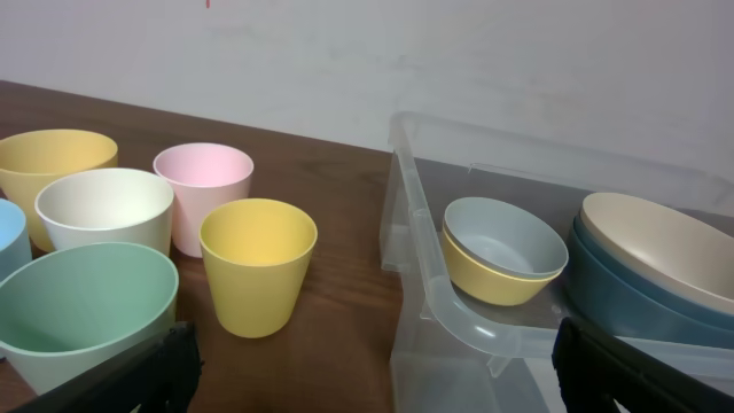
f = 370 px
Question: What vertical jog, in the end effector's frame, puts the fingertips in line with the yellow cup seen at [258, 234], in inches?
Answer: Down 3.0 inches

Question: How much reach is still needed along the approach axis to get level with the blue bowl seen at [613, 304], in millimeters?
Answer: 179 millimeters

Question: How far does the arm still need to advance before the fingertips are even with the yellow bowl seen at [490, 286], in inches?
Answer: 7.5 inches

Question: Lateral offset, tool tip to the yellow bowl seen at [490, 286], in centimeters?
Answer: Right 10.5 centimeters

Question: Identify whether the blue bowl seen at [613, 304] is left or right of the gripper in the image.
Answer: Right

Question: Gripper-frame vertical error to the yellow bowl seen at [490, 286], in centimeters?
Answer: Down 13.3 centimeters

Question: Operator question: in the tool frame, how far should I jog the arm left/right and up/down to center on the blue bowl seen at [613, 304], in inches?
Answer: Right 8.3 inches, then down 5.6 inches

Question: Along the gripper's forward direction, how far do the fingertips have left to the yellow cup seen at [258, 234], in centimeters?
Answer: 18.2 centimeters

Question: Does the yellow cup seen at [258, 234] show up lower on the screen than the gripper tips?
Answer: No

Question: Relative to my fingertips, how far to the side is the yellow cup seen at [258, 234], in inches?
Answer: Left 3.4 inches

